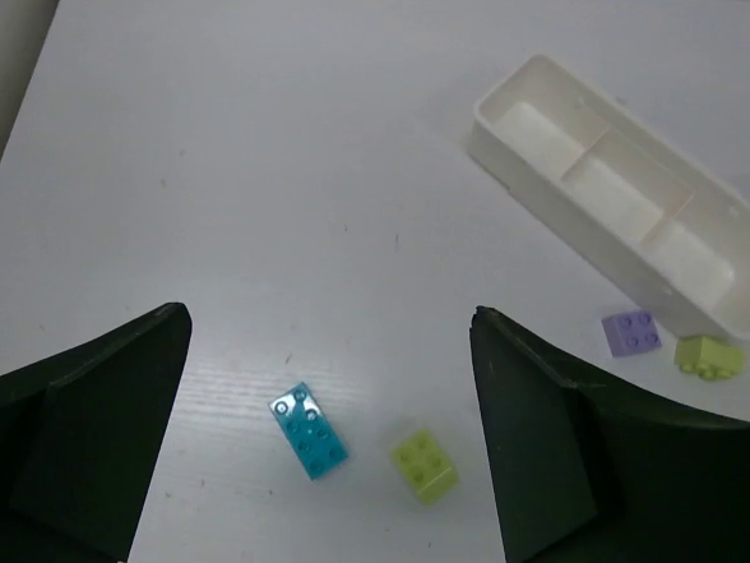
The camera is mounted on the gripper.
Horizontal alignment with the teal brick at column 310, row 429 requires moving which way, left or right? Left
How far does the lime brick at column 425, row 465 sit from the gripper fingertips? 255 millimetres
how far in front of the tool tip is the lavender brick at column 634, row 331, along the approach 126 millimetres
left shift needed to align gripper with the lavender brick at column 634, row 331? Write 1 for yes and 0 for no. 0
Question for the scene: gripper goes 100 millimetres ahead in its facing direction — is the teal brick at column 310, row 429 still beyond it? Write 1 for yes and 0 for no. 0
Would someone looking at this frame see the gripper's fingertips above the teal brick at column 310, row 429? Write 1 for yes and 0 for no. 1
